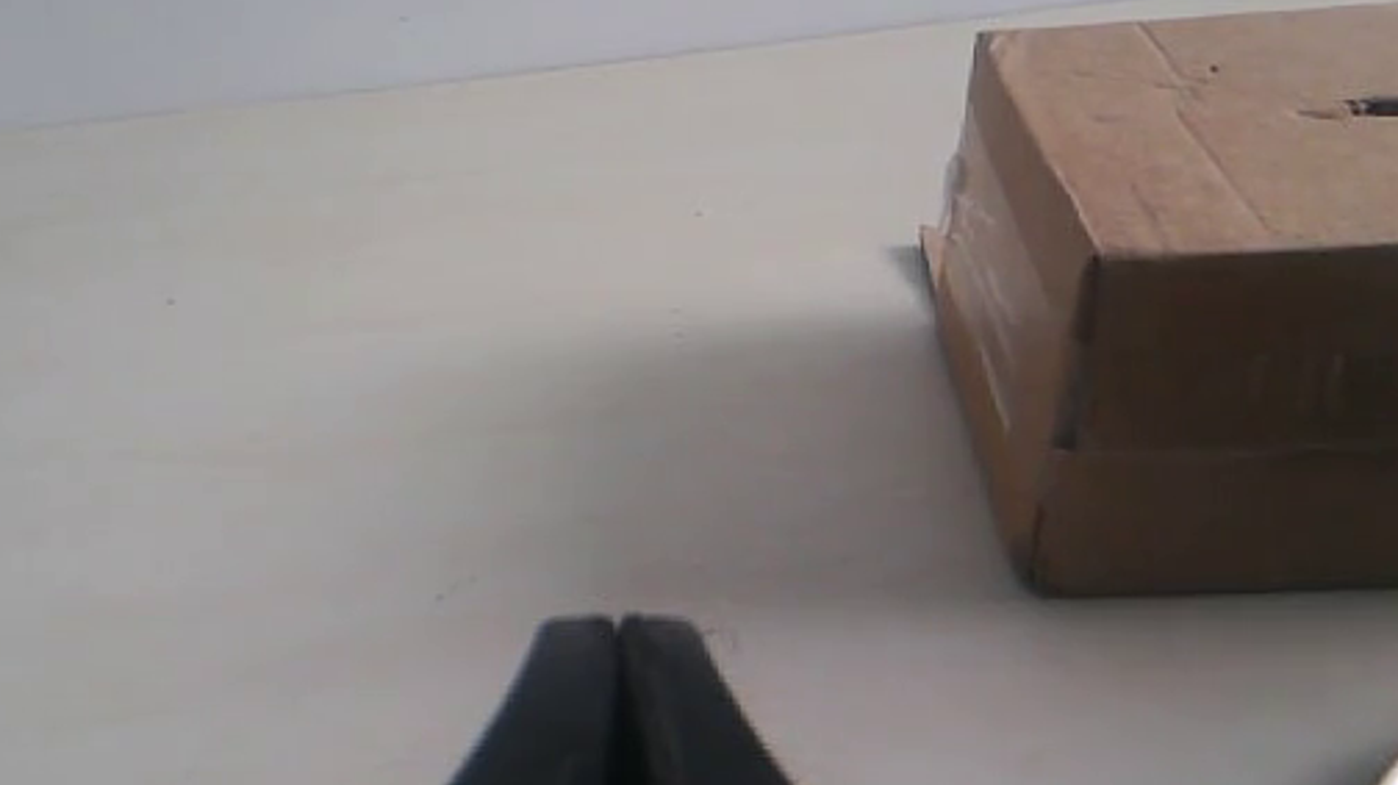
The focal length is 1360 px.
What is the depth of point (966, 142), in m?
0.417
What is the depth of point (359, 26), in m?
0.661
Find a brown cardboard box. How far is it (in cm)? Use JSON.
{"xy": [1216, 251], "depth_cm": 29.8}
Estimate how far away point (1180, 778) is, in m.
0.316
